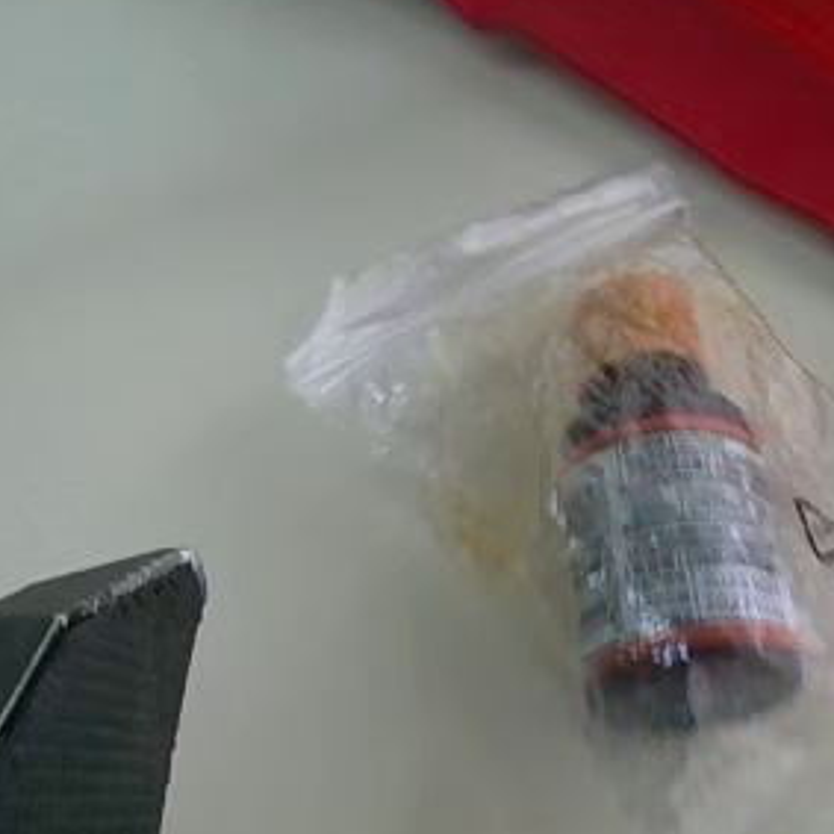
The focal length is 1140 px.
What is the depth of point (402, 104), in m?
0.20
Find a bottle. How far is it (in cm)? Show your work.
Location: (661, 487)
Edges: (558, 518), (767, 483)
Apparent size = sqrt((767 - 558)**2 + (518 - 483)**2) = 212 px
True size ~ 2.9 cm
Depth = focal length * true size / apparent size = 1140 * 2.9 / 212 = 15.6 cm
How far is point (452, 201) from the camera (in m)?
0.19
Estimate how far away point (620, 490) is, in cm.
15.4
